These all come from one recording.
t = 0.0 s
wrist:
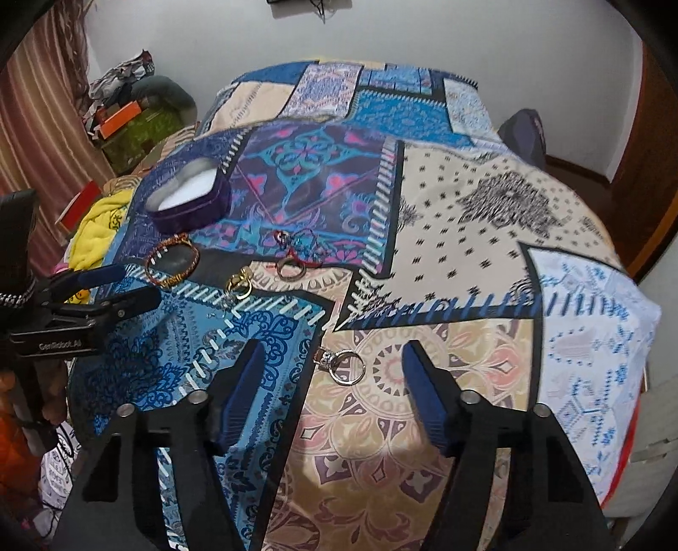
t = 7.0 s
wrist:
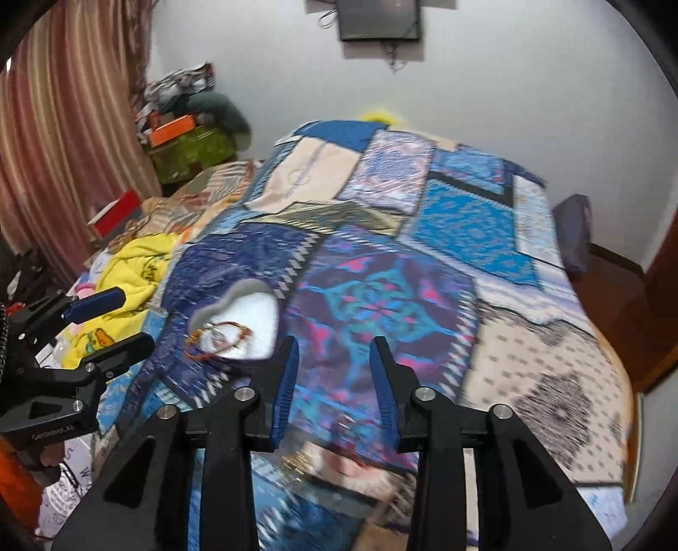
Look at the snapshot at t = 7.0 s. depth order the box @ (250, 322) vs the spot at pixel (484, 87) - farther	the spot at pixel (484, 87)
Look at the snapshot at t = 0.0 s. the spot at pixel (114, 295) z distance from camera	12.9 centimetres
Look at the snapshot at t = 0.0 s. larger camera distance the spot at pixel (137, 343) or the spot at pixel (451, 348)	the spot at pixel (137, 343)
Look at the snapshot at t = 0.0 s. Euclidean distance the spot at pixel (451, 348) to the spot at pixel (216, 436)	11.4 centimetres
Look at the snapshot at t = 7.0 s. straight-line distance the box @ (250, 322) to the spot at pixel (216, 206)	48.9 centimetres
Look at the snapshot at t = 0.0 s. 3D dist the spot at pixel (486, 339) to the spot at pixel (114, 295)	22.3 centimetres
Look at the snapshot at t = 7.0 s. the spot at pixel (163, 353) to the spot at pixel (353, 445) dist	22.7 centimetres
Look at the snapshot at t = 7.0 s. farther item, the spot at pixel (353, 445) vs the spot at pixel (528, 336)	the spot at pixel (528, 336)
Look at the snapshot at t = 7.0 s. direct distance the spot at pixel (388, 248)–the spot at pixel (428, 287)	7.3 centimetres
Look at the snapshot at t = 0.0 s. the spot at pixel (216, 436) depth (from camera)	6.1 centimetres
